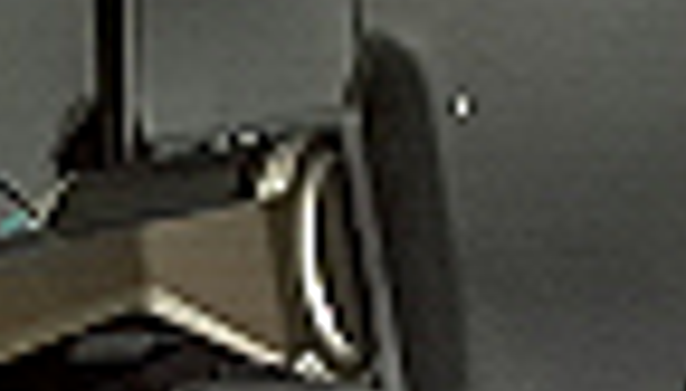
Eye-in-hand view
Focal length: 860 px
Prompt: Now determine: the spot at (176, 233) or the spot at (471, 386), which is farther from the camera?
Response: the spot at (471, 386)

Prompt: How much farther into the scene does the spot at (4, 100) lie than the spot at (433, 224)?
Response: 5.7 inches

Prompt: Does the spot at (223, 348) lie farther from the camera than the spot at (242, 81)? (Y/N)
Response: N

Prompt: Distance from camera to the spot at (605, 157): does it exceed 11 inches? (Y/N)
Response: Y

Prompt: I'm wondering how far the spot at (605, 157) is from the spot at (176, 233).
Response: 8.3 inches

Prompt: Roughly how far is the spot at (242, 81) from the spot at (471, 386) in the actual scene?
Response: 9.1 inches

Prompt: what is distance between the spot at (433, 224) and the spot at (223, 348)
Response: 5.2 inches

